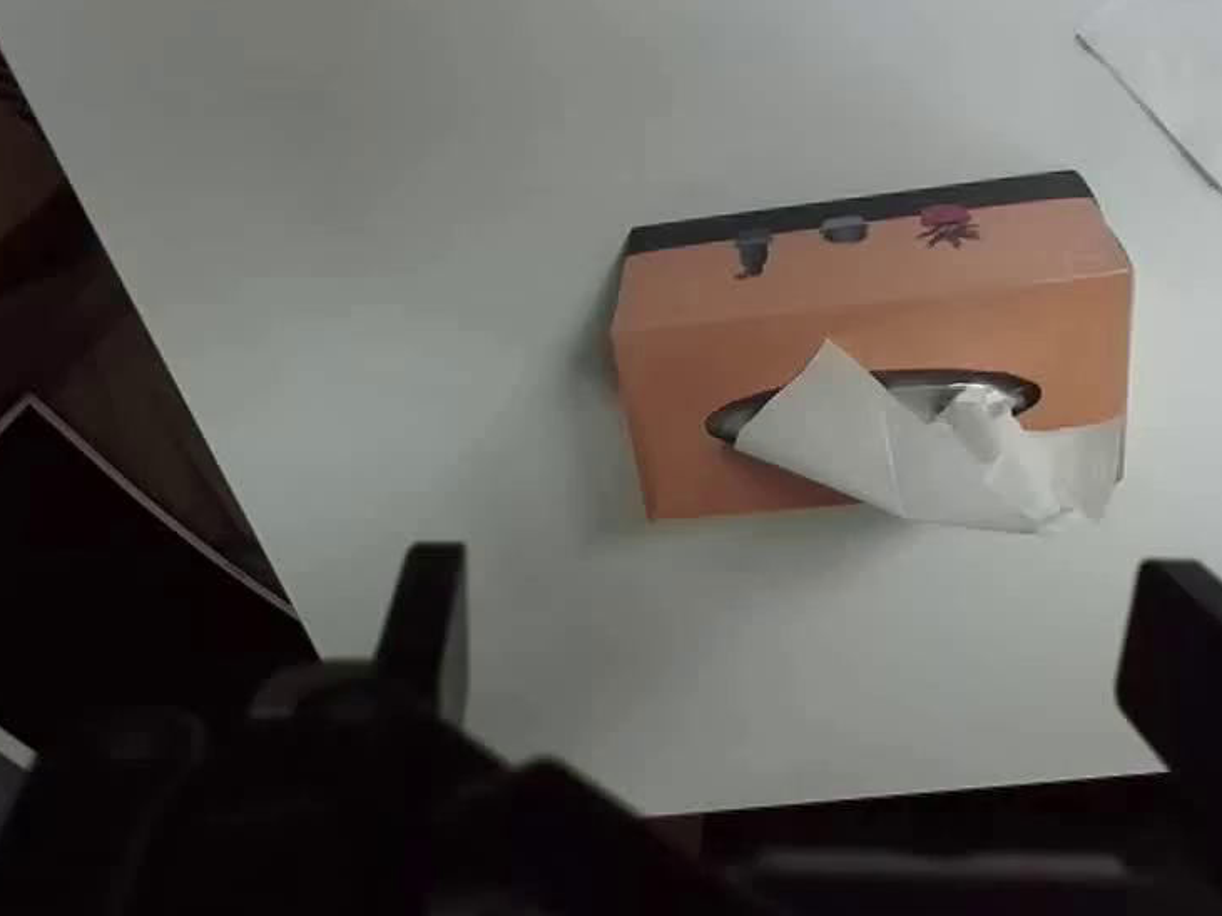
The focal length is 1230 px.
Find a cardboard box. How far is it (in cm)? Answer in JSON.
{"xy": [962, 281], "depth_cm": 55.6}
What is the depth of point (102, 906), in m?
0.088
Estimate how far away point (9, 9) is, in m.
0.661
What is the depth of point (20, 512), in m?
1.519
